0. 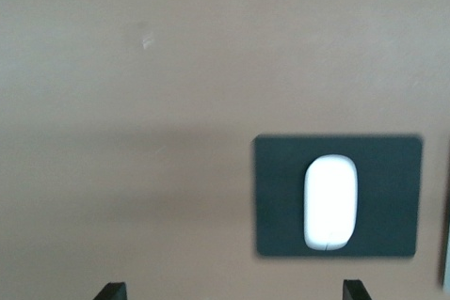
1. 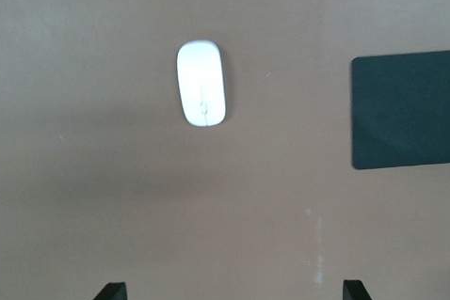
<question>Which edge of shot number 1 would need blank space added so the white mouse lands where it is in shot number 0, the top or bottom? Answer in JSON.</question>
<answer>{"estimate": "top"}</answer>
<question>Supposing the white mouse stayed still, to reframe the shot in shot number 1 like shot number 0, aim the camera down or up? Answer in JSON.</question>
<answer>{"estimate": "up"}</answer>
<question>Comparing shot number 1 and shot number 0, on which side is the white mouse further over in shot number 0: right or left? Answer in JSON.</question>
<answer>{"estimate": "right"}</answer>
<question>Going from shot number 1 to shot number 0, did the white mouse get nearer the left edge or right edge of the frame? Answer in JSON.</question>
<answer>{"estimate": "right edge"}</answer>
